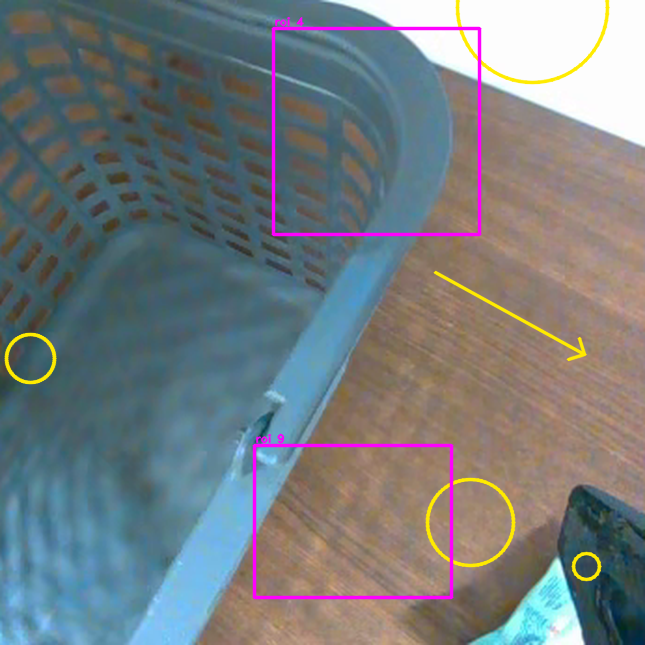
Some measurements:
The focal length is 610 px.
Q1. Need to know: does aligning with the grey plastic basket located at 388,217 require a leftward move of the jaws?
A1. no

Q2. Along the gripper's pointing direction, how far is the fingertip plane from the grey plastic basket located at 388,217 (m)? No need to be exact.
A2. 0.13 m

